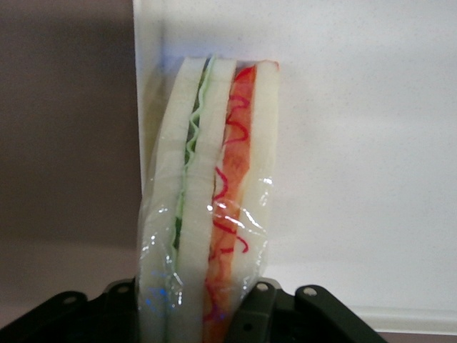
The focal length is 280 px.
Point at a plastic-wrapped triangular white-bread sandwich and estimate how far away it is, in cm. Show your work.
Pixel: (203, 214)
Endpoints: (143, 195), (268, 208)
Apparent span = √((268 - 143)² + (208 - 195)²) = 126 px
Physical span ≈ 5.3 cm
Distance from the camera = focal length × physical span / apparent span = 280 × 5.3 / 126 = 11.8 cm
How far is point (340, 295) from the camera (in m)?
0.24
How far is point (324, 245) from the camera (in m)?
0.21
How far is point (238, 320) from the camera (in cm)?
8.9
